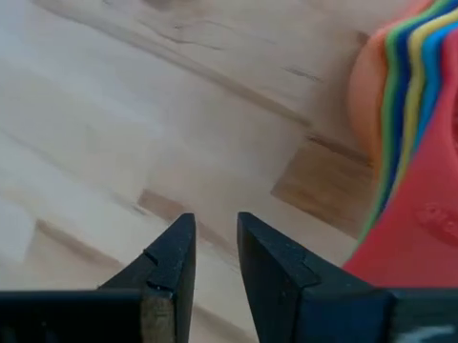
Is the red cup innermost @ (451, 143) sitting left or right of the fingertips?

right

